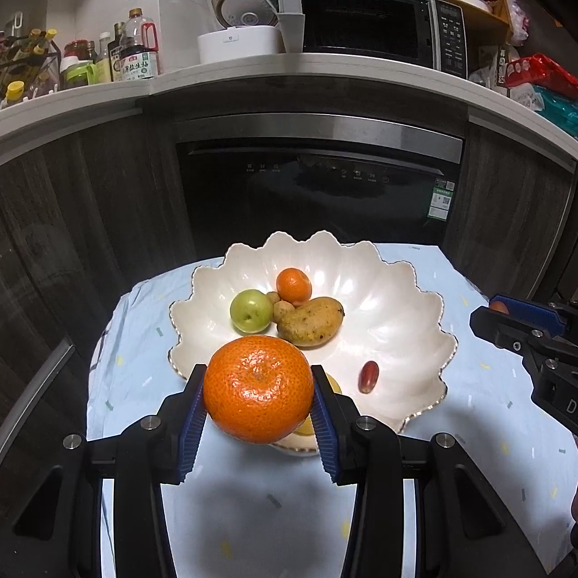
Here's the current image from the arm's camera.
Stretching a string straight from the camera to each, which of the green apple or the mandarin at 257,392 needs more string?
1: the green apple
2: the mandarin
1
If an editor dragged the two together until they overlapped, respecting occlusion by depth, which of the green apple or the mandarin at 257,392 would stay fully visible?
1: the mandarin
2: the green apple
1
